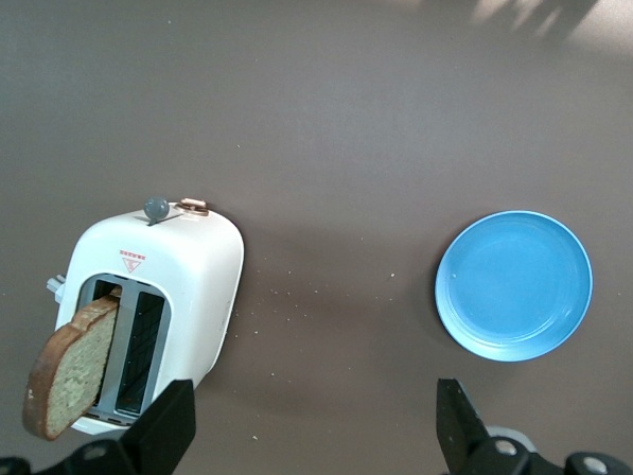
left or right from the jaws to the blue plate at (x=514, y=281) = right
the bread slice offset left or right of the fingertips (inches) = left by 8.5
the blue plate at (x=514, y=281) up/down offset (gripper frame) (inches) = down by 1.4
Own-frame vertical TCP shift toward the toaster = up
